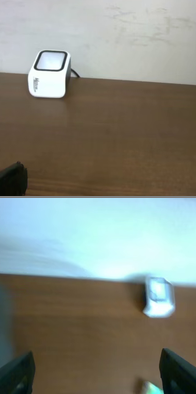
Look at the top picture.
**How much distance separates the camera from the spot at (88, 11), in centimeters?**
55.0 centimeters

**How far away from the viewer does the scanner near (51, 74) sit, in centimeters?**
49.0 centimeters

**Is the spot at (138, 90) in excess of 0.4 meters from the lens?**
yes

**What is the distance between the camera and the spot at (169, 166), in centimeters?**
31.1 centimeters

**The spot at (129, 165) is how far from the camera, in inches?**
12.4 inches

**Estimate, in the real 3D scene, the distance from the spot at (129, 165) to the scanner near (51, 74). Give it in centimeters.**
29.1 centimeters

